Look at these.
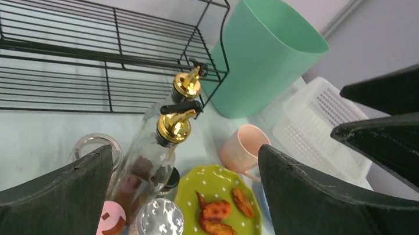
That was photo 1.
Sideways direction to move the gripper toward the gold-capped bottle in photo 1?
left

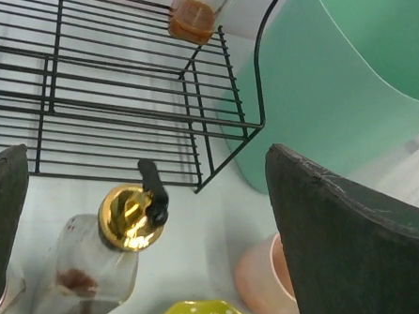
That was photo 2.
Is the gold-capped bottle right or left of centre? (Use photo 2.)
left

